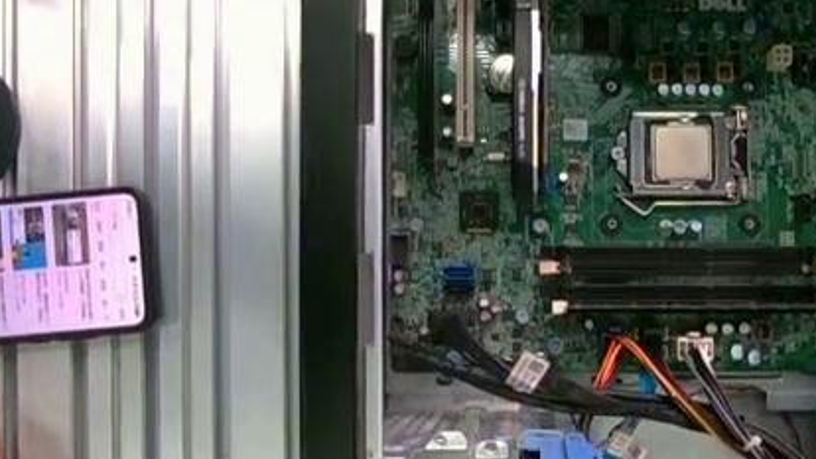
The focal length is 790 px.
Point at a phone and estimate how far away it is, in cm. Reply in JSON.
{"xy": [40, 268], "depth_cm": 42.1}
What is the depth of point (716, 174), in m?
0.416
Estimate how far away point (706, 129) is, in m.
0.419
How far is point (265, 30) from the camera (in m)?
0.438
